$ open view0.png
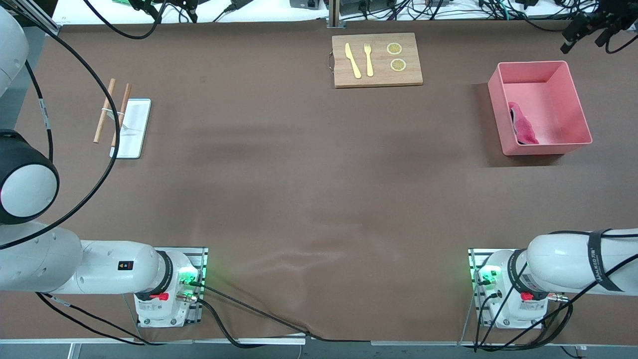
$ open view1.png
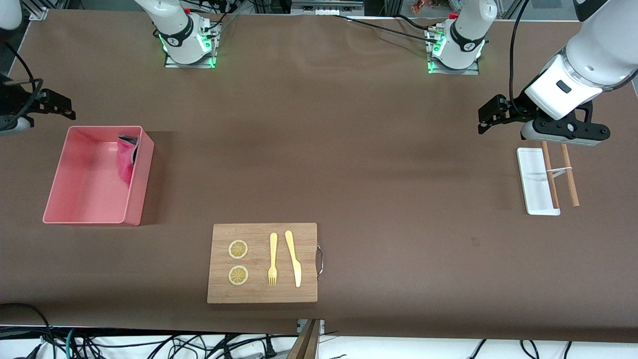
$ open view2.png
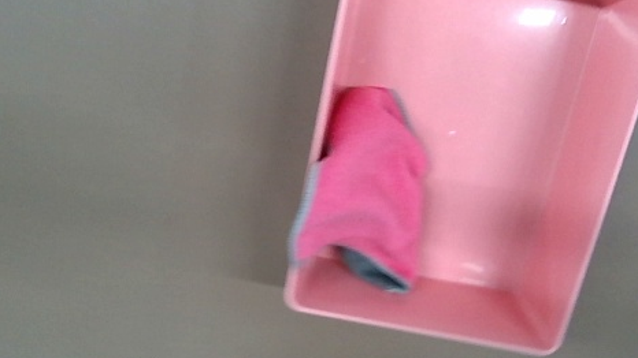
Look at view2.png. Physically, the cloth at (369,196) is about 18.7 centimetres in length.
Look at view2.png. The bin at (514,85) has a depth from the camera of 50.2 centimetres.
